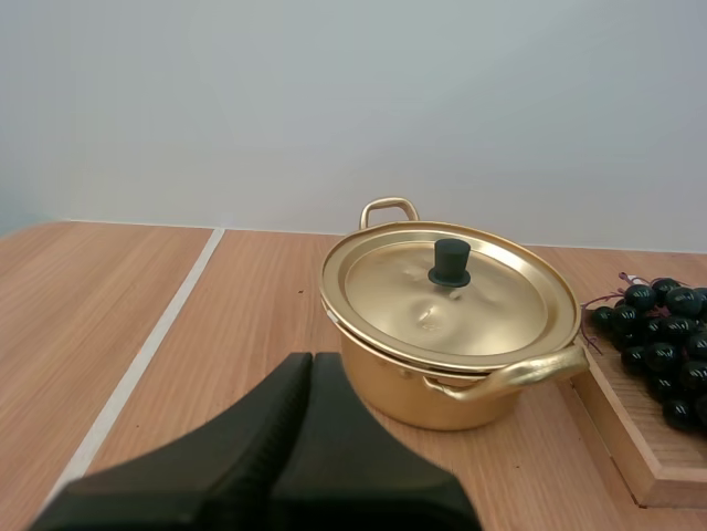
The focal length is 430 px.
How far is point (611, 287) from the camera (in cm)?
43.6
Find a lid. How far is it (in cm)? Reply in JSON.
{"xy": [399, 287], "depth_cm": 28.0}
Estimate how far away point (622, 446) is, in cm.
25.5
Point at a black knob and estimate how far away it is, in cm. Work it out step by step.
Location: (453, 251)
Endpoints: (449, 239), (449, 285)
Span in pixels = 285 - 239 = 46 px
Real span ≈ 3.0 cm
Distance from the camera = focal length × real span / span in pixels = 430 × 3.0 / 46 = 28.0 cm
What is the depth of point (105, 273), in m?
0.403
